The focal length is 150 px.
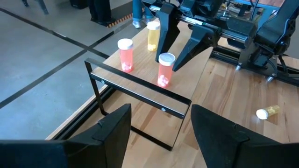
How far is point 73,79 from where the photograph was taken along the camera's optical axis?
1596 mm

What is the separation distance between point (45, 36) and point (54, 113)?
1.400 meters

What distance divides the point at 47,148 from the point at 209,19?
24.8 cm

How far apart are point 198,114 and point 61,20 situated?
9.903 ft

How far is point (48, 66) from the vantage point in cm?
170.5

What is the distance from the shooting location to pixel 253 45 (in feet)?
1.900

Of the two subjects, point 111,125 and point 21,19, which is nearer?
point 111,125

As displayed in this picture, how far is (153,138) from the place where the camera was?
0.362 m

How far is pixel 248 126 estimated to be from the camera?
0.395 meters

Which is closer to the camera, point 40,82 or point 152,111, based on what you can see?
point 152,111

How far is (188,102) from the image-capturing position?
0.219 meters

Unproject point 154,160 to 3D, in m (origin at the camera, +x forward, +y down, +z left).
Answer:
(0.330, 0.166, -0.010)

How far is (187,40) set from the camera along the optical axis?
0.387 m

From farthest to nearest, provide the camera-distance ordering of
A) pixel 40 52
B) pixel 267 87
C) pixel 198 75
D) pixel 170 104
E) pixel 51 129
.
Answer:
pixel 40 52, pixel 51 129, pixel 267 87, pixel 198 75, pixel 170 104

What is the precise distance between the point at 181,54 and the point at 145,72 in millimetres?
92

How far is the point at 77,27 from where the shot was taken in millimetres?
2347

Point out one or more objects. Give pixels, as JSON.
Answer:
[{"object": "light-wood black-framed shelf", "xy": [141, 88]}]

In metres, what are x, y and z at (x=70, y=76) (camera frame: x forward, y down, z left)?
(1.615, -0.091, 0.855)
